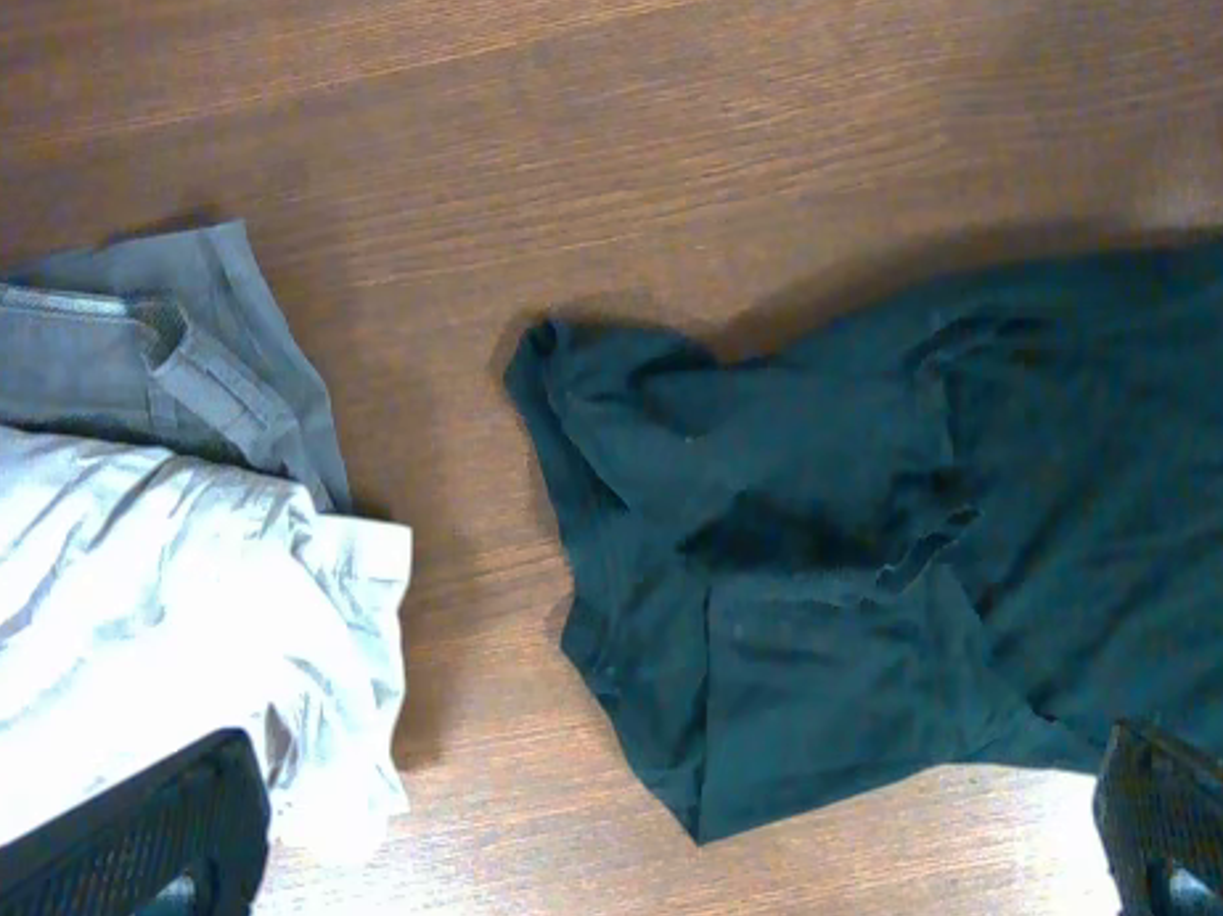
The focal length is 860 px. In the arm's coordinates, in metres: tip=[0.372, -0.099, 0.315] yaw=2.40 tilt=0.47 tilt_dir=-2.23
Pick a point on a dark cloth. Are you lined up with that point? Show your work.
Dark cloth: at (1123, 483)
Going straight down, the gripper lands at: (713, 546)
Offset right in the image ≈ 0.195 m
Offset up in the image ≈ 0.031 m
Image right, in the arm's axes = (cos(yaw), sin(yaw)) = (cos(2.40), sin(2.40)) = (-0.737, 0.675)
Image up, in the arm's axes = (-sin(yaw), cos(yaw)) = (-0.675, -0.737)
Move = offset right × image right + offset up × image up = 0.195 × (-0.737, 0.675) + 0.031 × (-0.675, -0.737) = (-0.165, 0.109) m
New position = tip + move = (0.372, -0.099) + (-0.165, 0.109) = (0.207, 0.010) m
Length of the move = √((-0.165)² + 0.109²) = 0.198 m
Lined up (within 0.02 m)? 0.198 ≥ 0.02, so no
